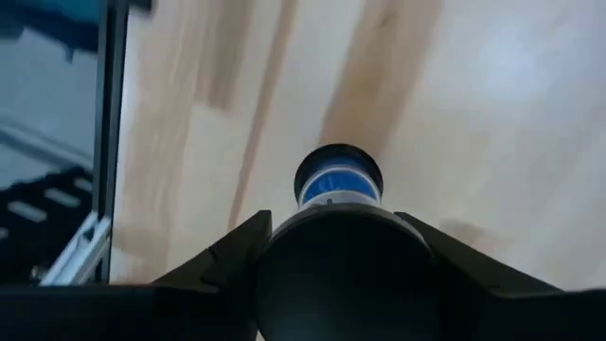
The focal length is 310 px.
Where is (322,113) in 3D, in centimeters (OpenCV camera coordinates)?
(1.1, -3.5, 18.3)

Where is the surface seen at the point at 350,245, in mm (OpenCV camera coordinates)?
(11, 17, 70)

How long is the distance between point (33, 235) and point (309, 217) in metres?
0.404

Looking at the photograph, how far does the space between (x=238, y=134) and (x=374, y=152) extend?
87mm

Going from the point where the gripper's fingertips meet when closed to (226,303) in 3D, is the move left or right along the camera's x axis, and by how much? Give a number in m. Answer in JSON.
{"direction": "left", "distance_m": 0.026}

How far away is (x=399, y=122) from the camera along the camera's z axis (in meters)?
0.175

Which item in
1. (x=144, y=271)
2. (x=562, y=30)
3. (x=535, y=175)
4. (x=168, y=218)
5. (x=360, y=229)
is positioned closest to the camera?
(x=360, y=229)

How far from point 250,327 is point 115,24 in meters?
0.205

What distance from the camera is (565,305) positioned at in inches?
1.66

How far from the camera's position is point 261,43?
178 mm

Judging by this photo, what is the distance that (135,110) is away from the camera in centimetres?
21.2

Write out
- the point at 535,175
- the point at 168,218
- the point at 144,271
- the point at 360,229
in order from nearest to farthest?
the point at 360,229, the point at 535,175, the point at 168,218, the point at 144,271

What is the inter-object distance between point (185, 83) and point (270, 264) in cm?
16.3

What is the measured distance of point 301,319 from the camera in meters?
0.074

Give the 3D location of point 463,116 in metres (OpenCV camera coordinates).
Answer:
(0.087, -0.031, 0.166)

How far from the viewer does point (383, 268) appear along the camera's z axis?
0.231ft

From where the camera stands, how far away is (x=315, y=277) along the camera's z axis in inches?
2.84

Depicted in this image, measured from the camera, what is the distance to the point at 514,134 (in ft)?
0.534

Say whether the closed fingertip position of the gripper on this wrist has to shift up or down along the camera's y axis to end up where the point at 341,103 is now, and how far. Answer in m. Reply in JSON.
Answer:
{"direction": "up", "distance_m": 0.059}

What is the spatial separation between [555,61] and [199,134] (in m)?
0.203

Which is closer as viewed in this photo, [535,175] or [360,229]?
[360,229]

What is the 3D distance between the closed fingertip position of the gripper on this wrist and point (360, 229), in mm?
40

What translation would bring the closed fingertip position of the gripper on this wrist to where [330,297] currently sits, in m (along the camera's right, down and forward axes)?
(-0.004, 0.011, -0.037)

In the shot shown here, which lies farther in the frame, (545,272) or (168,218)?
(168,218)

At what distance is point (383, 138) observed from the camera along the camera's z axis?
179mm

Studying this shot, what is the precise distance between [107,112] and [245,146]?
106 mm

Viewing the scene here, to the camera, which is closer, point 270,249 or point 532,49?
point 270,249
